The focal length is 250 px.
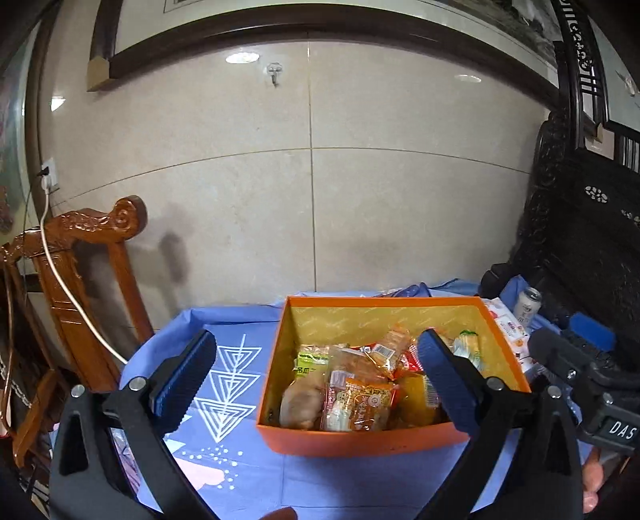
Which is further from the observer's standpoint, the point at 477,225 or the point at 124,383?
the point at 477,225

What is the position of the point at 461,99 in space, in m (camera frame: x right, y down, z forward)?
(0.275, -0.310, 0.328)

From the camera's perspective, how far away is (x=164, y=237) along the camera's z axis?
431 millimetres

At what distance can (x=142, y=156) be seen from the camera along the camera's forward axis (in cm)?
34.3

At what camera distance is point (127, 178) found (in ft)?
1.179

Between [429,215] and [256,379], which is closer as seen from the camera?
[256,379]

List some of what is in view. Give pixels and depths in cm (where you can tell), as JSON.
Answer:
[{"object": "blue tablecloth", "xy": [248, 480]}, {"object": "orange box", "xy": [360, 442], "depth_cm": 20.6}, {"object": "carved wooden chair", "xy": [67, 288]}, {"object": "tan packet", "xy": [300, 400], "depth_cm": 25.7}]

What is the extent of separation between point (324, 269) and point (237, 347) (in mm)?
230

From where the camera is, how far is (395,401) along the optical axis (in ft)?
0.884

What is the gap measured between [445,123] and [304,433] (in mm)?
515

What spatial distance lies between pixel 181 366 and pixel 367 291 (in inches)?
18.88

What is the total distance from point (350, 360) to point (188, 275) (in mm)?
375

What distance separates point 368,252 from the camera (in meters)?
0.481

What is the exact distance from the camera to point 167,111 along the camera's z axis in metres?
0.310

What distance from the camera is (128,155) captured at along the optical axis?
336 millimetres

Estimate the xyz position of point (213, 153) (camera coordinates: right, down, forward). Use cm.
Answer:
(-17.6, -18.8, 36.2)

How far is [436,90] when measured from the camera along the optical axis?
32.2 centimetres

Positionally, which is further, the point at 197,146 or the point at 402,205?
the point at 402,205
